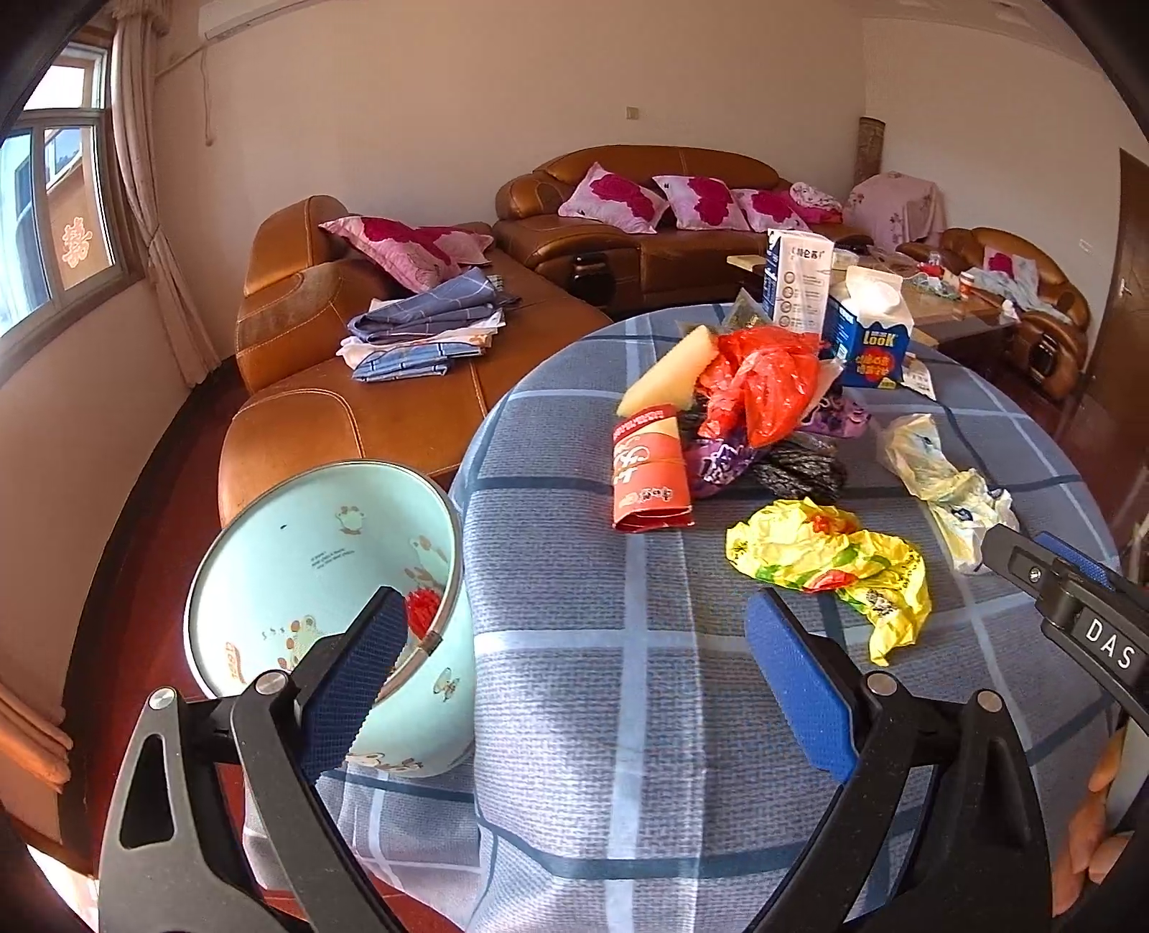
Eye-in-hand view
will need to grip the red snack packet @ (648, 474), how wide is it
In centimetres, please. Something like 4.3 centimetres.
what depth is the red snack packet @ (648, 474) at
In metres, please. About 0.247 metres.
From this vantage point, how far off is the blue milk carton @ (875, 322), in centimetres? Roughly 31.3 centimetres.
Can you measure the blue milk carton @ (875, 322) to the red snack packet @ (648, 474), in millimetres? roughly 272 millimetres
